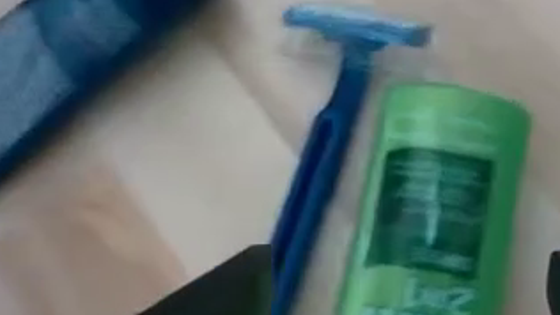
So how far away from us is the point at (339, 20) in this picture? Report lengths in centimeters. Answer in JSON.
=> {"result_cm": 15.8}
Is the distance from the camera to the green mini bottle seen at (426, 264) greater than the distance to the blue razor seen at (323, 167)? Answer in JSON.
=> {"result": false}
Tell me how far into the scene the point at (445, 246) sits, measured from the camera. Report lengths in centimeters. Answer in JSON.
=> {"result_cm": 12.6}
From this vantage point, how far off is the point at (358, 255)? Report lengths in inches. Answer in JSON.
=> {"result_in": 5.2}
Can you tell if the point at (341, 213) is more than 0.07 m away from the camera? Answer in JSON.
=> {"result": true}
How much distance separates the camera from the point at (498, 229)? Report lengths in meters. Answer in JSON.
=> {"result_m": 0.129}
